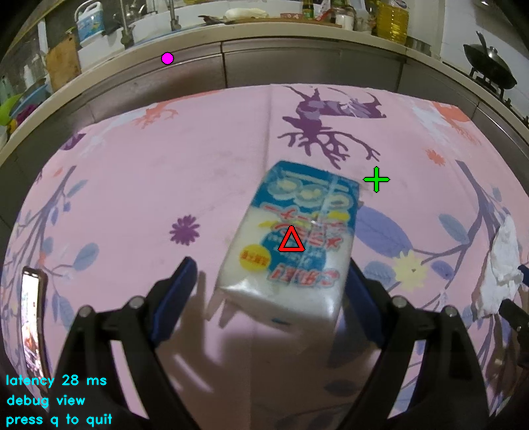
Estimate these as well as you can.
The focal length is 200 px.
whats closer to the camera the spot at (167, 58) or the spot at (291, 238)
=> The spot at (291, 238).
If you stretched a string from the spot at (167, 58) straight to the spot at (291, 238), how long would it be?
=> 509 millimetres.
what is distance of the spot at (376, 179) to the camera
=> 166 millimetres.
